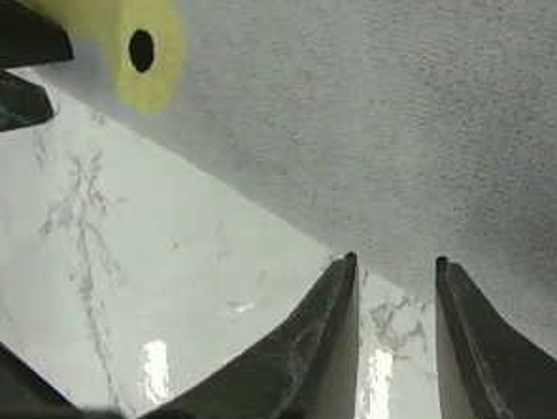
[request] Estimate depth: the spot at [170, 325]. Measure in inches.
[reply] 12 inches.
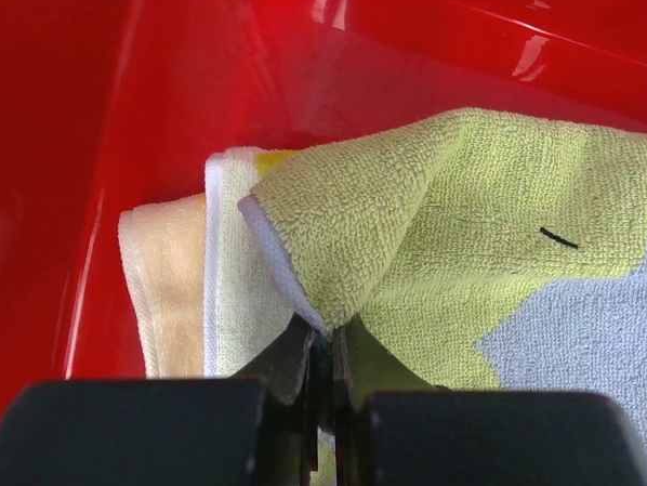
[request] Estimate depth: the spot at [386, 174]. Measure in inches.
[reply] 5 inches.
